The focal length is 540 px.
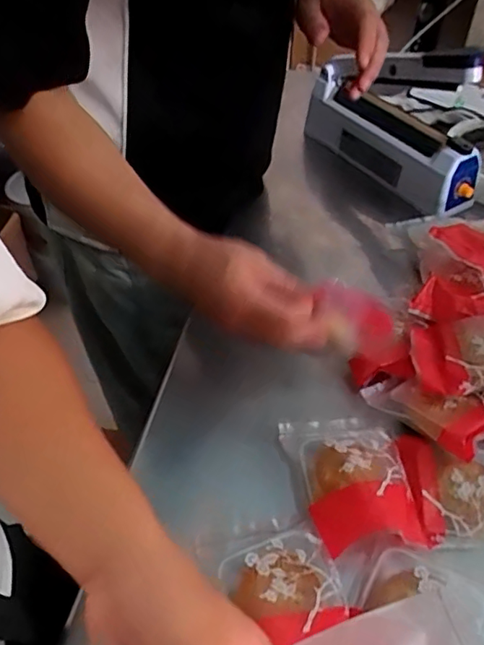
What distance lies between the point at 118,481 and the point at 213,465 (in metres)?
0.26

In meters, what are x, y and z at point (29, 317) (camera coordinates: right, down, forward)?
(-0.130, -0.003, 0.330)

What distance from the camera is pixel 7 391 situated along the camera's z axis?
303mm

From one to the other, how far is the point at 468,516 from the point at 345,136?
556 millimetres

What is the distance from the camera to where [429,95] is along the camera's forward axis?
83.6 centimetres

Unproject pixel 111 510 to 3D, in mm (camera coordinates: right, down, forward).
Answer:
(-67, 97, 270)

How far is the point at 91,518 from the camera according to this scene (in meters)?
0.27

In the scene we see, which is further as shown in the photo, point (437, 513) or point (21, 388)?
point (437, 513)

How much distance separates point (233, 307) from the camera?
458 millimetres

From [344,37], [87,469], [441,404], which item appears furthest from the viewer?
[344,37]

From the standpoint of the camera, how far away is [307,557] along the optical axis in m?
0.41

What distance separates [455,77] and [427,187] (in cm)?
12.9

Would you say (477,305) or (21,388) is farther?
(477,305)

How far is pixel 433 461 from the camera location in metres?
0.47

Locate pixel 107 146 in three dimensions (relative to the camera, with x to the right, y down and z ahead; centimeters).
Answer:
(-12.1, -15.7, 49.9)

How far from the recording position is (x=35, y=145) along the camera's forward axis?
0.47 m

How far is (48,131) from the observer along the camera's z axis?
1.532 ft

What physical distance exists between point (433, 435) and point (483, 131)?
0.56m

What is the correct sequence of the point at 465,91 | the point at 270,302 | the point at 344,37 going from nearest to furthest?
the point at 270,302
the point at 344,37
the point at 465,91

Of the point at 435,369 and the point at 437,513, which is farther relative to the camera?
the point at 435,369

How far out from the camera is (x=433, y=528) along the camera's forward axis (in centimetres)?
43.5

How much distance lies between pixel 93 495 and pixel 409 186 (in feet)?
2.07

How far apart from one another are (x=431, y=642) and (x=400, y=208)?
25.27 inches
